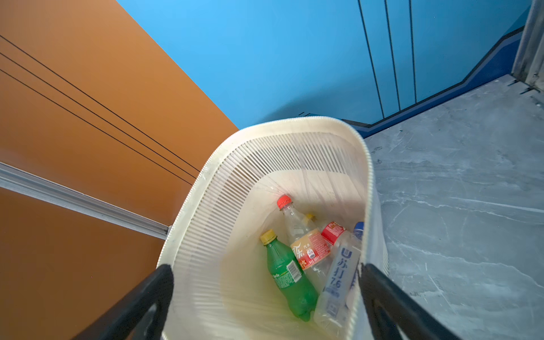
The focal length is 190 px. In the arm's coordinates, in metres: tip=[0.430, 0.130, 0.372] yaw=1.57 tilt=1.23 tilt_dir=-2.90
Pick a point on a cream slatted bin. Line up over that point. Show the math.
Cream slatted bin: at (301, 157)
Where the gripper would land: (382, 315)
Offset right in the picture ≈ -0.015 m
Offset up in the picture ≈ 0.172 m
Picture right, in the arm's axes = (cos(yaw), sin(yaw)) = (cos(1.57), sin(1.57)) = (0.001, 1.000)
Picture up, in the arm's axes = (-sin(yaw), cos(yaw)) = (-1.000, 0.001)
Move = offset right × picture right + offset up × picture up = -0.015 × (0.001, 1.000) + 0.172 × (-1.000, 0.001) = (-0.172, -0.015) m
New position = tip + move = (0.430, 0.130) + (-0.172, -0.015) = (0.258, 0.115) m
Length of the move = √((-0.172)² + (-0.015)²) = 0.173 m
Already lined up (within 0.02 m)? 0.173 ≥ 0.02, so no
